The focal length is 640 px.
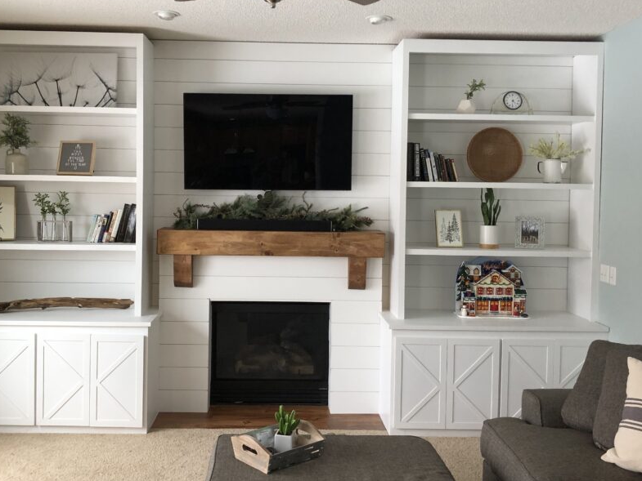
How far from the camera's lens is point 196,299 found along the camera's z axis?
4247 mm

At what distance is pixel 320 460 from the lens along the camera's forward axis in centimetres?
264

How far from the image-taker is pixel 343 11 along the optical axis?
11.4 ft

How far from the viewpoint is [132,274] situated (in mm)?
4314

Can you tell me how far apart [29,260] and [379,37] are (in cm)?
277

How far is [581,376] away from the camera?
3.01m

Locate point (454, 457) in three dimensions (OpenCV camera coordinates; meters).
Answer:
(0.76, 1.24, 3.73)

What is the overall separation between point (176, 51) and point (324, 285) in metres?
1.86

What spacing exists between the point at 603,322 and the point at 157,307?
113 inches

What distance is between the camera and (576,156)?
430cm

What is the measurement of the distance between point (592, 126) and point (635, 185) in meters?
0.60

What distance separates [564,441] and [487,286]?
1564 millimetres

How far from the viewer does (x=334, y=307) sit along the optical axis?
434 centimetres

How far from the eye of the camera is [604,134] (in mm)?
4040

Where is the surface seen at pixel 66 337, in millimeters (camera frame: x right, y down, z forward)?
(-1545, 591, 3827)

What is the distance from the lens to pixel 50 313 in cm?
399

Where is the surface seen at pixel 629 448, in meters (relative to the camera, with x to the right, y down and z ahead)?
(1.18, 0.80, 2.54)

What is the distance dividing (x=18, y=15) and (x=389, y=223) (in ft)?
8.66
